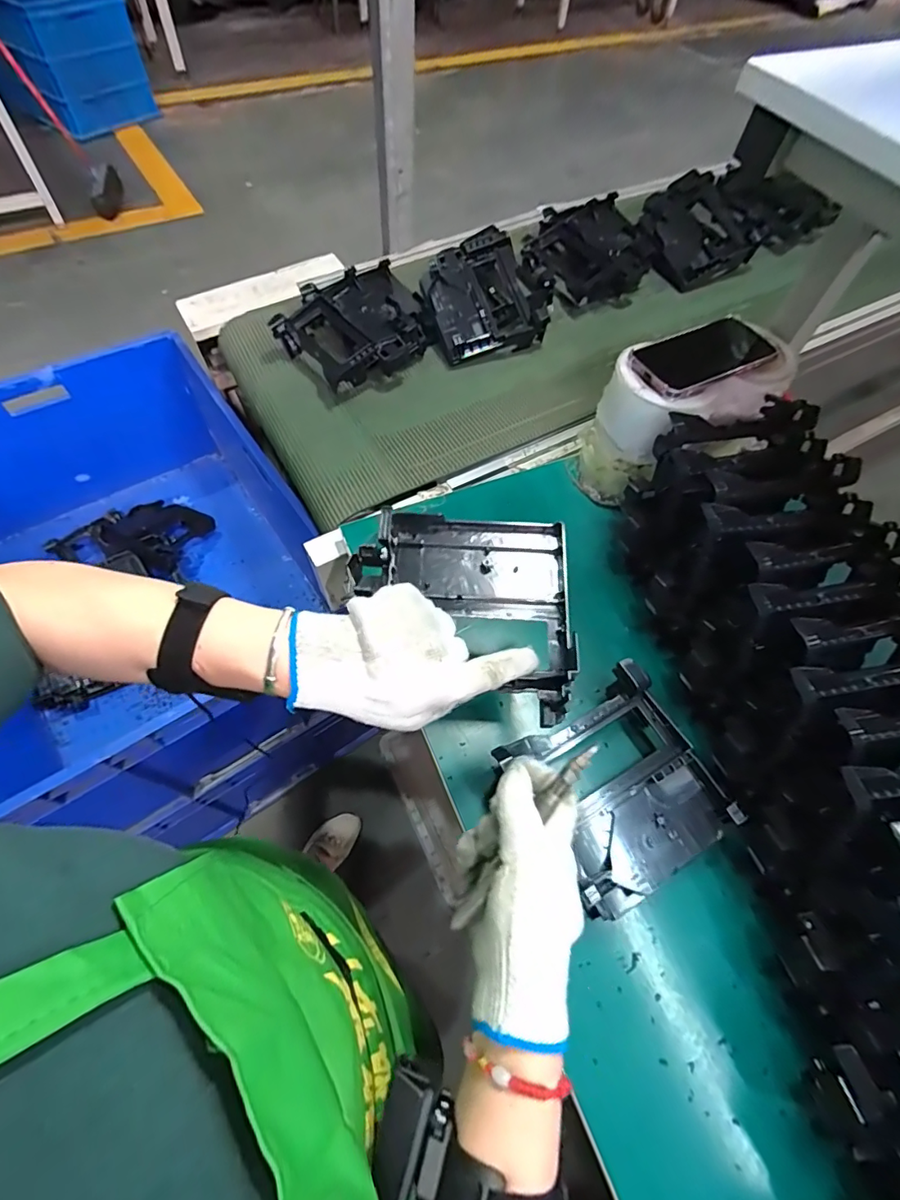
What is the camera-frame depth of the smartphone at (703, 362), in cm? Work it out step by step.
Opposite edges: (640, 379), (765, 337)
Real size across the view ~ 14.7 cm
Size in the image = sqrt((765 - 640)**2 + (379 - 337)**2) = 132 px
Focal length ~ 510 px
Depth = focal length * real size / size in the image = 510 * 14.7 / 132 = 56.8 cm
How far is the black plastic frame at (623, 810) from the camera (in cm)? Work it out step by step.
Opposite edges: (527, 736), (637, 905)
Real size across the view ~ 17.8 cm
Size in the image = sqrt((637 - 527)**2 + (905 - 736)**2) = 202 px
Depth = focal length * real size / size in the image = 510 * 17.8 / 202 = 44.9 cm
